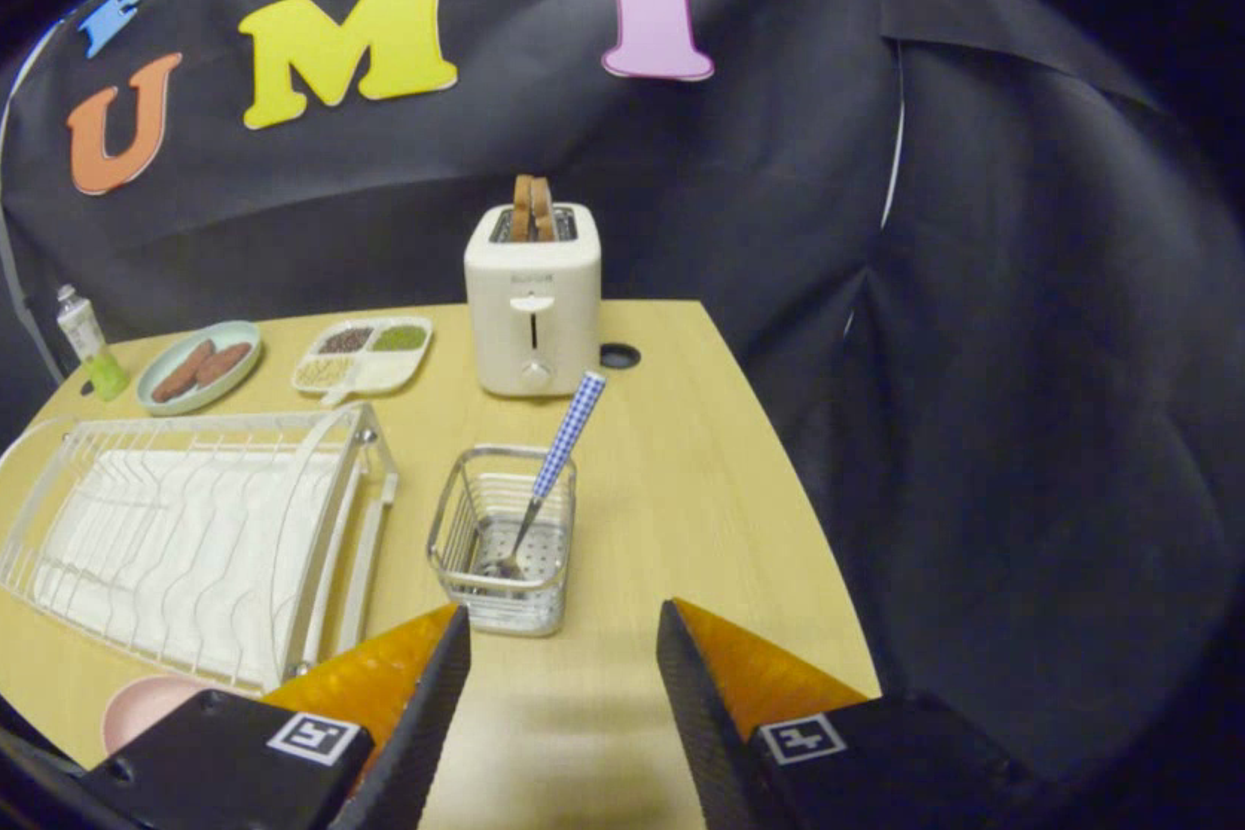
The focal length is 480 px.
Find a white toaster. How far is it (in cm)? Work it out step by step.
Pixel: (533, 298)
Opposite edges: (467, 298), (600, 298)
Size in the image = 600 - 467 = 133 px
Actual size: about 11.8 cm
Distance = focal length * actual size / size in the image = 480 * 11.8 / 133 = 42.6 cm
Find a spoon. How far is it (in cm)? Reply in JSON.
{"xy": [555, 463], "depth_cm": 28.7}
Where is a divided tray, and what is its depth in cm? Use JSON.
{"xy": [360, 356], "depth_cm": 53.6}
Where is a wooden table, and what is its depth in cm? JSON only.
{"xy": [707, 502], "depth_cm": 37.1}
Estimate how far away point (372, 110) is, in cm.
49.5
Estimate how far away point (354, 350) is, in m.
0.548
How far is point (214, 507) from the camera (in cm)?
34.5
